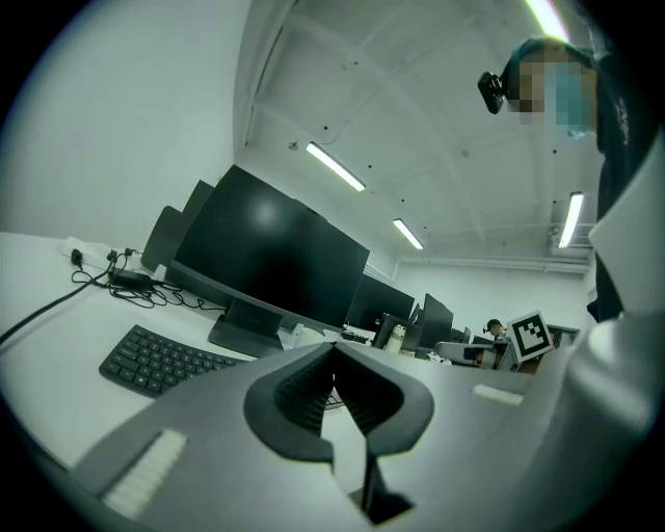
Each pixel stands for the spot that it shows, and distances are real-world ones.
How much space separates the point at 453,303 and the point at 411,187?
291.6 cm

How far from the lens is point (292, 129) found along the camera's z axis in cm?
246.5

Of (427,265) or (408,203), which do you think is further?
(427,265)

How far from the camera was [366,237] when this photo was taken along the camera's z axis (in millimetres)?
4345

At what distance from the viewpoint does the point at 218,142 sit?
1.702m

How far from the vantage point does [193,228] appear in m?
0.310

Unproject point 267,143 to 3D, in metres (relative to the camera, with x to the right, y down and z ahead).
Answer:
(-1.498, -2.792, 2.927)

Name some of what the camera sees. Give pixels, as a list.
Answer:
- keyboard [155,361]

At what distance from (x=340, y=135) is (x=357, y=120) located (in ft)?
1.516

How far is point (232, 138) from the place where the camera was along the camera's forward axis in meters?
2.008

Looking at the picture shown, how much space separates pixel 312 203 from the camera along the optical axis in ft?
11.878

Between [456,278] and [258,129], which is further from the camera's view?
[456,278]

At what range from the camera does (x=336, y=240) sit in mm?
509

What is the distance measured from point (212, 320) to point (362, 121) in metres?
3.090

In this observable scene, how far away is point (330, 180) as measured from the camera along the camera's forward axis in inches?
137.44

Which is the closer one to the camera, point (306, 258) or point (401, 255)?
point (306, 258)

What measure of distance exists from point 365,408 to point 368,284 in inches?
43.38

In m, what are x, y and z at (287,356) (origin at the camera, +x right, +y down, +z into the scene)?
(-0.026, 0.052, 0.079)
